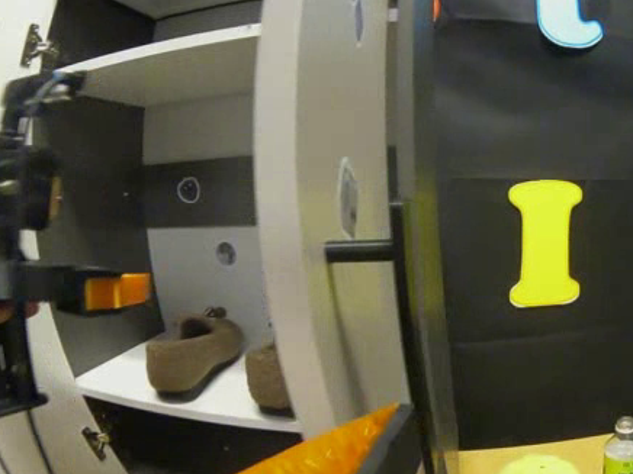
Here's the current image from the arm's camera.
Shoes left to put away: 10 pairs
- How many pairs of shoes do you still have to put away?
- 10 pairs
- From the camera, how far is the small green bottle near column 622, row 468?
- Approx. 0.514 metres
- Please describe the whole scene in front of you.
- On the left is an open cabinet with white shelves and a pair of brown shoes inside, and a door with a black handle stands in the middle. To the right, a yellow letter I and part of a blue letter are on a black backdrop, with a clear bottle holding something green at the lower right. Orange-tipped gripper parts show at the left and the bottom.
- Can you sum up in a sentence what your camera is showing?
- An open cabinet with a pair of brown shoes on a white shelf, next to a dark wall with a yellow letter I on it.
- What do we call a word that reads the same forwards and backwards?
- It is called a palindrome.
